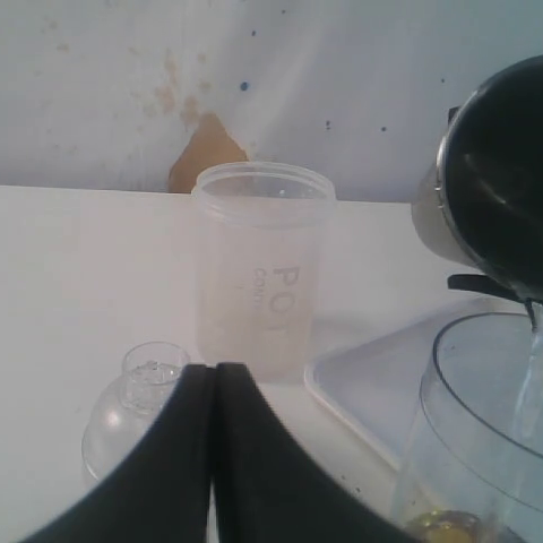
### How far is the frosted cup located at column 264, row 214 in front of your fingers, counting only the gripper's forward direction in cm? A rough figure will do. Leave out the unit.
23

### Does the extended centerline of the gripper come within 2.2 cm of the frosted cup located at column 264, row 214?
No.

